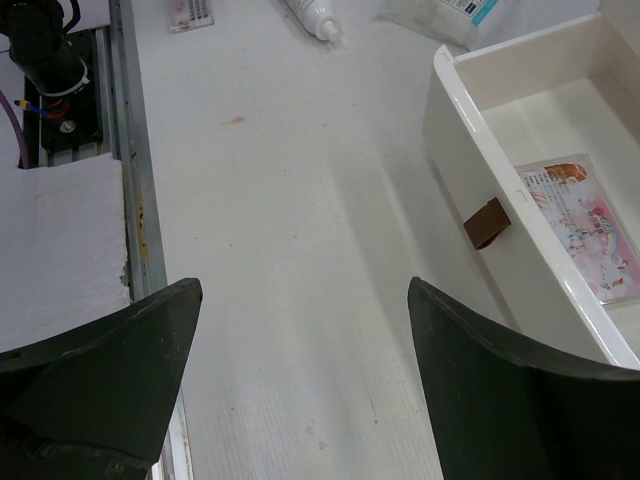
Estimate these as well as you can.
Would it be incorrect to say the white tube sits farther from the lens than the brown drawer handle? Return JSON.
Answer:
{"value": "no"}
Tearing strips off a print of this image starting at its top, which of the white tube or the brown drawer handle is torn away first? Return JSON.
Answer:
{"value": "the white tube"}
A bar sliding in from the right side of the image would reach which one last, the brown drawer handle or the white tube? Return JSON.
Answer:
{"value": "the white tube"}
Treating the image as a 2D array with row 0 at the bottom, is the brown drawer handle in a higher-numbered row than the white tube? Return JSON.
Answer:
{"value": "no"}
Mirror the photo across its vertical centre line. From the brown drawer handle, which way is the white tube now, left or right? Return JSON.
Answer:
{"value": "right"}
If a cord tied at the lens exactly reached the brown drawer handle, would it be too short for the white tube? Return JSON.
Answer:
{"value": "yes"}
